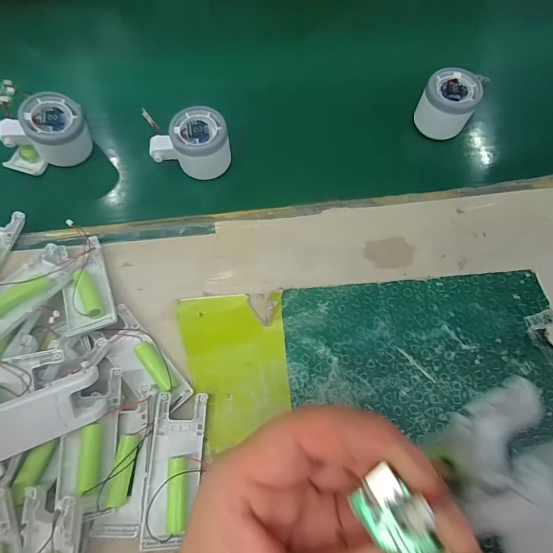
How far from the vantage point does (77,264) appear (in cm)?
33.4

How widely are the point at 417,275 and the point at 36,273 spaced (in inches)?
13.94

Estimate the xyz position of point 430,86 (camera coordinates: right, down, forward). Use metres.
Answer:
(0.171, -0.210, 0.406)

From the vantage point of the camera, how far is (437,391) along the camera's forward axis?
0.318m

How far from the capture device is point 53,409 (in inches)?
9.77

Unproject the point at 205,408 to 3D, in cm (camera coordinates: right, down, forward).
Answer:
(-5.8, 10.8, 29.9)

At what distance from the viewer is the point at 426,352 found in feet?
1.082

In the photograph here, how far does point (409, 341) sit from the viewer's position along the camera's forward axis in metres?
0.334

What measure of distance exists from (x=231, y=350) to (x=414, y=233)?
21.7 centimetres

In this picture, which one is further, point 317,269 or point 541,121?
point 541,121

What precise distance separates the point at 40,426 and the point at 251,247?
223 mm

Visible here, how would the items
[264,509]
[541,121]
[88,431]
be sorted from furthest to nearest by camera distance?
[541,121] → [88,431] → [264,509]

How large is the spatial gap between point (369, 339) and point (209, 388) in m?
0.149

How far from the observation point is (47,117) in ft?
1.249

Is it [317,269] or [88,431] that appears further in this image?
[317,269]

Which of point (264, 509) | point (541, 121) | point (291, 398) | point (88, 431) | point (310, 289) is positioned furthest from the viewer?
point (541, 121)

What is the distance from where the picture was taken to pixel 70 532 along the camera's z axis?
24.3 centimetres

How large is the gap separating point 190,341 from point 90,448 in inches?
4.29

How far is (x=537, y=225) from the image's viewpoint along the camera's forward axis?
380 mm

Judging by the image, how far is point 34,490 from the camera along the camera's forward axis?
0.813 ft

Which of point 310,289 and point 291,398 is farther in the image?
point 310,289

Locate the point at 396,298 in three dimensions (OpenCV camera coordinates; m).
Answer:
(0.114, 0.021, 0.349)

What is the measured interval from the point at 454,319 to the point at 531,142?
1.175 metres
